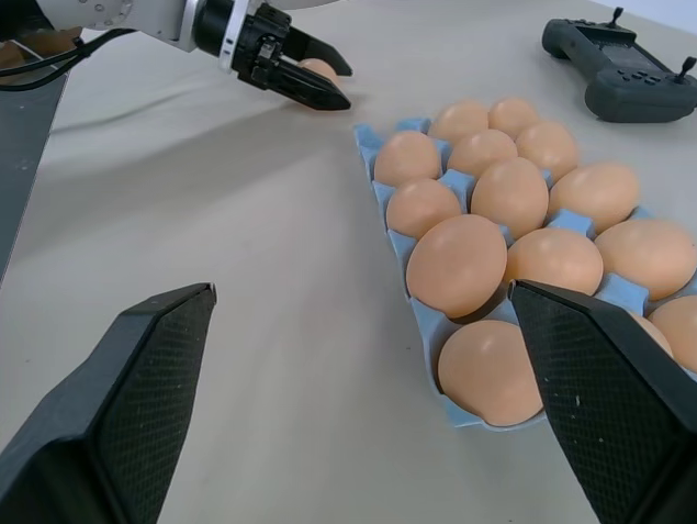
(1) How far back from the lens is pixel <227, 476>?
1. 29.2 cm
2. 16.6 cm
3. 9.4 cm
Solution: 2
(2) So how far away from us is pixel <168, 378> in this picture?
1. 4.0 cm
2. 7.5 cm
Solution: 2
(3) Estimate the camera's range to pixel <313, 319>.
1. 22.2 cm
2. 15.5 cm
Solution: 1
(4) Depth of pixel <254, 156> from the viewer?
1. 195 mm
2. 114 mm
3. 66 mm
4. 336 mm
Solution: 4
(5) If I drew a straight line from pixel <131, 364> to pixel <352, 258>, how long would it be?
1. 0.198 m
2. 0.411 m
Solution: 1
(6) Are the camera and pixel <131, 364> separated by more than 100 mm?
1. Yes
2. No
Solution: 2
